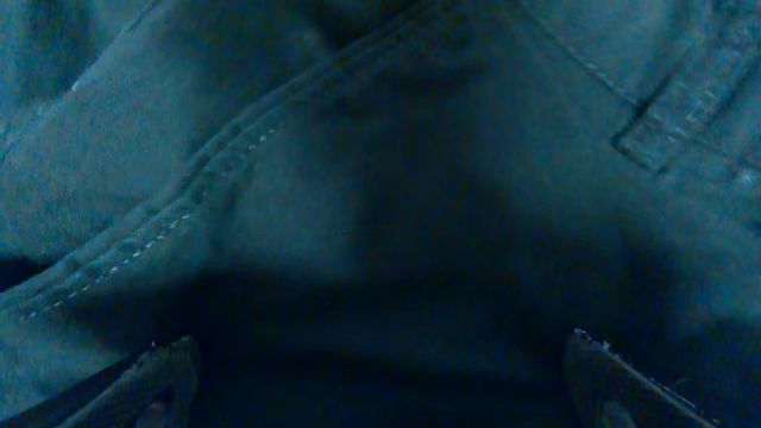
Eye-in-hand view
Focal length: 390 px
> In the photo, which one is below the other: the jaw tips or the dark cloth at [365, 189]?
The jaw tips
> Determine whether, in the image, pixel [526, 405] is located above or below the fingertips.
Below
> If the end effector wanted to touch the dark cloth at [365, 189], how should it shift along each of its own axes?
0.005 m to the left / 0.027 m up / 0.039 m forward
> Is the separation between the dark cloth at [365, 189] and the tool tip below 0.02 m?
Nope
